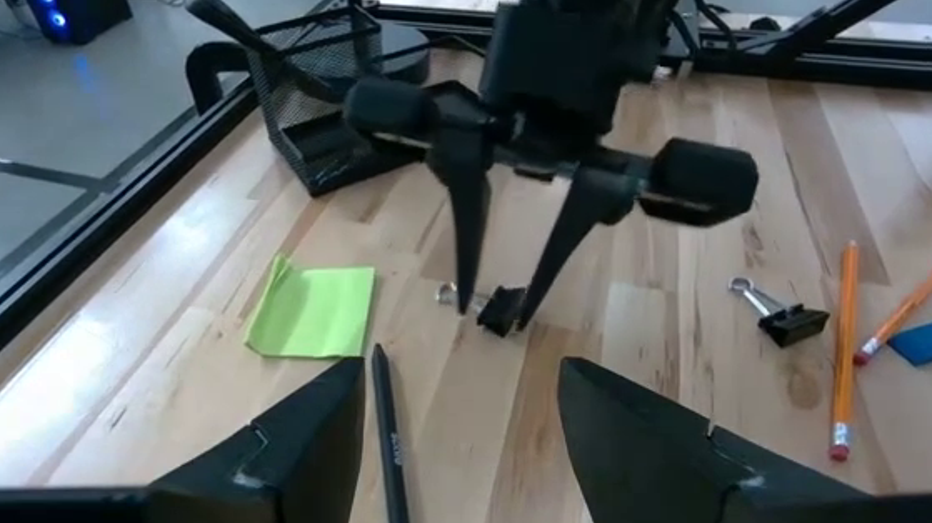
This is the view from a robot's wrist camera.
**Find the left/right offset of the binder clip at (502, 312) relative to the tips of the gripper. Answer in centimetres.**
That's 3.8 cm to the right.

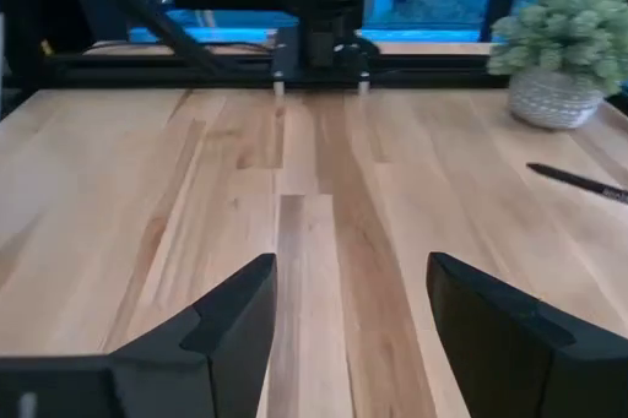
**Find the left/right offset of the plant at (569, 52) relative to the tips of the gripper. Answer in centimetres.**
That's 21.9 cm to the right.

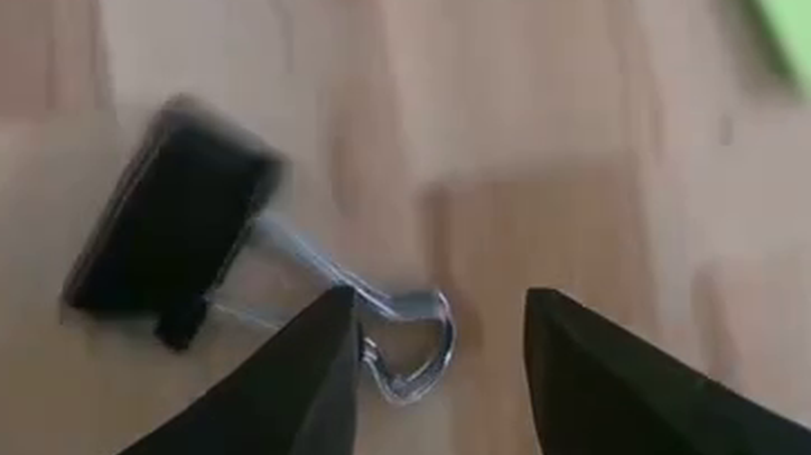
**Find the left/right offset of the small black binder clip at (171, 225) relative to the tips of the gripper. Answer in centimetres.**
That's 3.7 cm to the left.

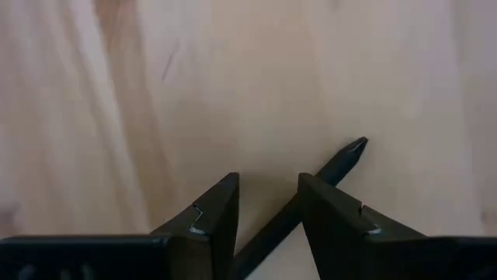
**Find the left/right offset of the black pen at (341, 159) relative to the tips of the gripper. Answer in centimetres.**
That's 3.4 cm to the right.

